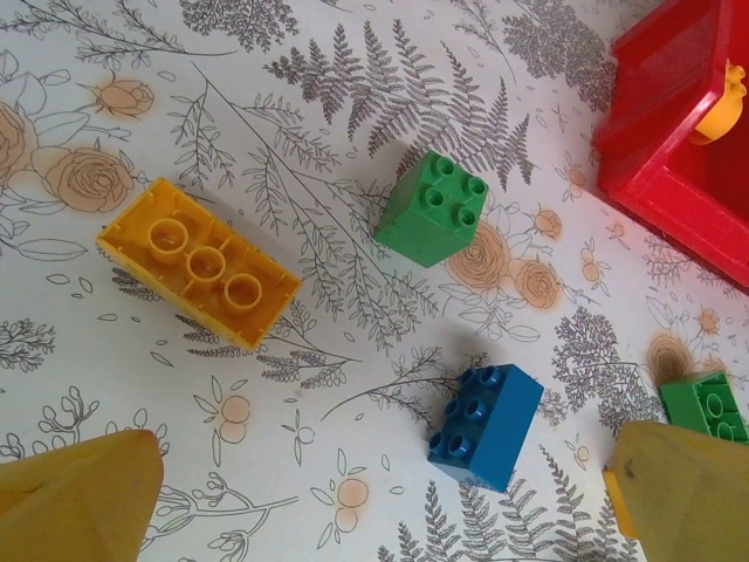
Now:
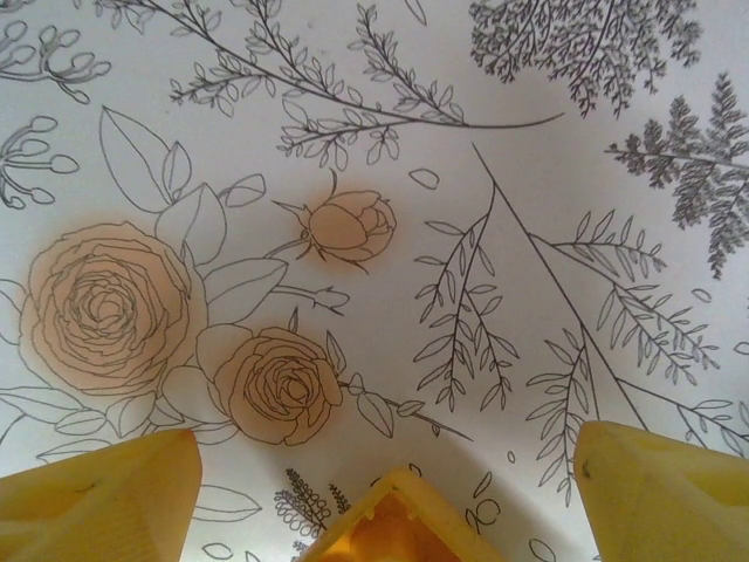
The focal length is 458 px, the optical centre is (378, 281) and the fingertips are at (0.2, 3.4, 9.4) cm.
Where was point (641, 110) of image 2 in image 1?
[276, 51]
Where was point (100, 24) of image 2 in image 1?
out of view
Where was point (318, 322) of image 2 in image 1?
[113, 145]
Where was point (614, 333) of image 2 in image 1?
[285, 149]
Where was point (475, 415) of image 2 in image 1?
[216, 190]
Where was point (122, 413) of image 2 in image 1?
out of view
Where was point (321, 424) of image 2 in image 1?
[122, 199]
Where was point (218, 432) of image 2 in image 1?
[51, 207]
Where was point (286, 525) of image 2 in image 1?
[106, 259]
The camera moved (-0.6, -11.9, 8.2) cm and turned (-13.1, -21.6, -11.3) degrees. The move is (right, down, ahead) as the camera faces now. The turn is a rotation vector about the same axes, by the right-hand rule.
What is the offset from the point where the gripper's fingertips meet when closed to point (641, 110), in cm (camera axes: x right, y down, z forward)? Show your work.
In image 1: (276, 51)
Lens distortion: small
Without the rotation = (276, 51) rotated by (13.1, 21.6, 11.3) degrees = (515, -103)
Disparity in y = -103 - 110 = -213 px
Pixels from centre = -103 - 281 = -384 px
Depth = (focal length · move down - pixels from centre · move ahead) / disparity = (458 · (-11.9) - (-384) · 8.2) / (-213) = (-5450.2 - (-3148.8)) / (-213) = -2301.4 / (-213) = 10.8 cm
Right of the camera = (x - centre x) · depth / focal length = (641 - 378) · 10.8 / 458 = 6.2 cm
Down from the camera = (y - centre y) · depth / focal length = (110 - 281) · 10.8 / 458 = -4.0 cm
Offset = (right, down, depth) - fingertips = (6.2, -4.0, 10.8) - (0.2, 3.4, 9.4) = (6.0, -7.4, 1.4) cm
Between the fingers? no
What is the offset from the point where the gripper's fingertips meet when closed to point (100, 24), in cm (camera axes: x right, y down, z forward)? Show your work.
In image 1: out of view, so can't triangulate
Estimated depth ≈ 10.0 cm
Right of the camera ≈ -6.2 cm
Down from the camera ≈ -5.7 cm
Offset = (right, down, depth) - fingertips = (-6.2, -5.7, 10.0) - (0.2, 3.4, 9.4) = (-6.4, -9.1, 0.6) cm
Between the fingers? no
